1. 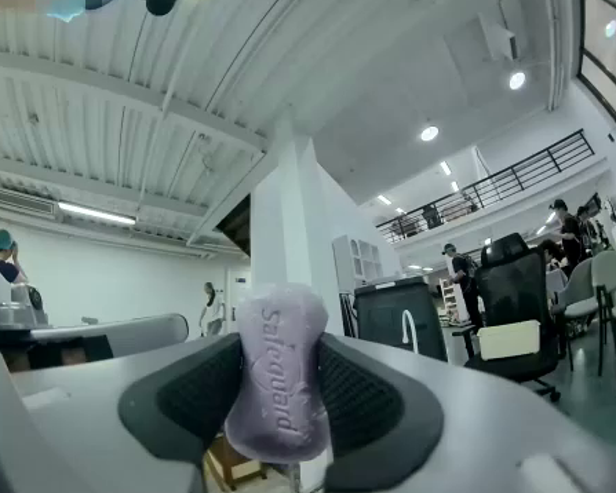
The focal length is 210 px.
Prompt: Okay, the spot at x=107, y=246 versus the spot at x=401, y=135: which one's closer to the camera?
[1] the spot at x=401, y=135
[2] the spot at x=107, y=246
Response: [2]

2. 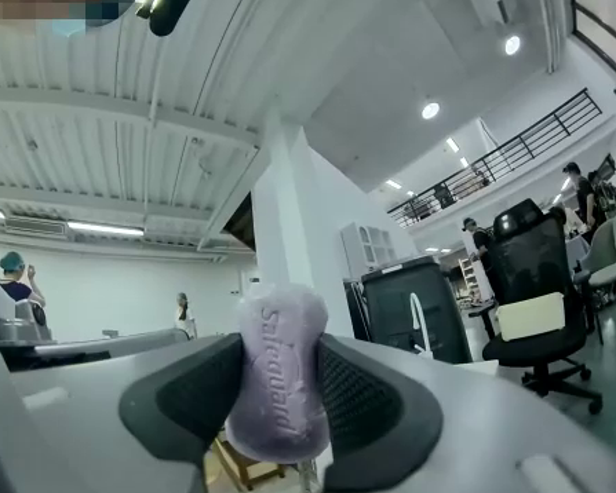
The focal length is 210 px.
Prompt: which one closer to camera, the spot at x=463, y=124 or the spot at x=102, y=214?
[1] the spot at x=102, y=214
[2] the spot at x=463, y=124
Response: [1]

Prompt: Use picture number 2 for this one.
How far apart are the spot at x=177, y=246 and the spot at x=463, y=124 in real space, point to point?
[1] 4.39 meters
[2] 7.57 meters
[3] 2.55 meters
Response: [2]

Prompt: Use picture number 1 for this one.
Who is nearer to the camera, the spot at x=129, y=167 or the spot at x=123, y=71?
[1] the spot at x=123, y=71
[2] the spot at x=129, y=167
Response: [1]

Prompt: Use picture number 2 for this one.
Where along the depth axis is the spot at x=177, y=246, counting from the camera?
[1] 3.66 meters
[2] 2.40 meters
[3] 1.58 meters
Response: [1]

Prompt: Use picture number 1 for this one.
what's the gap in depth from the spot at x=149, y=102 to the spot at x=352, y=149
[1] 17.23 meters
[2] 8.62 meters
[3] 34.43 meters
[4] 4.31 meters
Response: [4]

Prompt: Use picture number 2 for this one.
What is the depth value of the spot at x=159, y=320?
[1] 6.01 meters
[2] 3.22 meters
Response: [2]

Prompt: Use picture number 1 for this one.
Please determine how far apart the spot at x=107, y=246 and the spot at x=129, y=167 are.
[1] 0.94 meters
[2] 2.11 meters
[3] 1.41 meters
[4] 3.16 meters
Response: [2]

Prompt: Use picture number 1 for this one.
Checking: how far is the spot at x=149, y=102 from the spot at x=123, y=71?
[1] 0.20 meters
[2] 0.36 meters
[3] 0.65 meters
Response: [2]

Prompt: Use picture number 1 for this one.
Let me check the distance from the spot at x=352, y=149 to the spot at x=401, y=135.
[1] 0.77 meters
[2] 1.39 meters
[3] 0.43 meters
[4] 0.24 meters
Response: [2]

